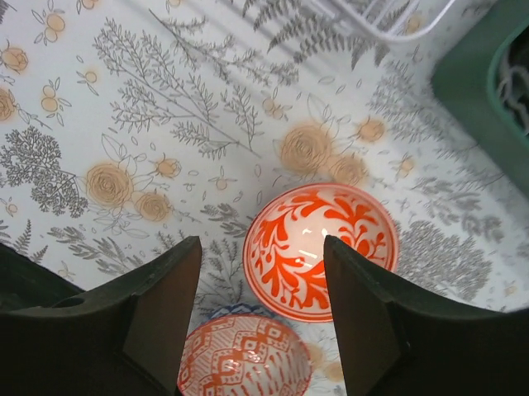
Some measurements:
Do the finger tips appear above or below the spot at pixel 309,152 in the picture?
Below
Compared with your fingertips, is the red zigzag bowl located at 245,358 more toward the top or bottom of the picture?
Bottom
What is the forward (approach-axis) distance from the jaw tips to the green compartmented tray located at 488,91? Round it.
0.08 meters
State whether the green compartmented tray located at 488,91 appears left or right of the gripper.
Right
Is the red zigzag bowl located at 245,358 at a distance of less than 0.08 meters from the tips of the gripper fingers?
No
